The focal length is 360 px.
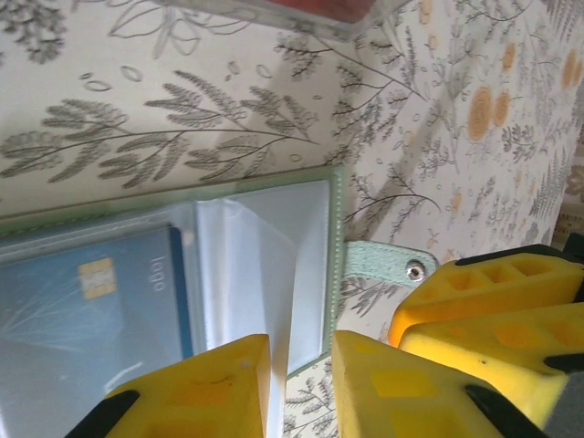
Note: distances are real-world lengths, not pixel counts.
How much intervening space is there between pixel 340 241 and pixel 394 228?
0.198ft

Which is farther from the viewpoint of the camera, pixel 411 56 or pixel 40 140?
pixel 411 56

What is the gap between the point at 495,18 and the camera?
0.24m

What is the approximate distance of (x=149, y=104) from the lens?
0.11 meters

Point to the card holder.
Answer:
[338,256]

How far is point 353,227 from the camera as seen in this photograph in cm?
19.2

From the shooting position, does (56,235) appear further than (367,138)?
No

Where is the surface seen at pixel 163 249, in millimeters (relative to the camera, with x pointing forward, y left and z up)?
(113, 42, -10)

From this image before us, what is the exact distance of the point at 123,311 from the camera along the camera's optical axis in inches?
4.21

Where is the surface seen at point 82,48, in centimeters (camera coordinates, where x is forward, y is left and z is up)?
(9.3, 5.6, 4.5)

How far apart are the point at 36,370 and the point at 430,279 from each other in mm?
124

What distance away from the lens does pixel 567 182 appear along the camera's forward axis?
56.0cm

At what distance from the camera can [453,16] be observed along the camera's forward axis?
0.21 metres

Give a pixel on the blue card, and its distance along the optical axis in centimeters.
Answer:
(92, 292), 10.0 centimeters

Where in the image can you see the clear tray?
(275, 12)

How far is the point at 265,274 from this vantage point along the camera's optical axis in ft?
0.48

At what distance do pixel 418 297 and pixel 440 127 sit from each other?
0.486ft

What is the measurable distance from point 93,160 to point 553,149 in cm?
49.3

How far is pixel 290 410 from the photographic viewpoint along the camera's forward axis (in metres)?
0.20

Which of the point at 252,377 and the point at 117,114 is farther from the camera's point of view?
the point at 117,114
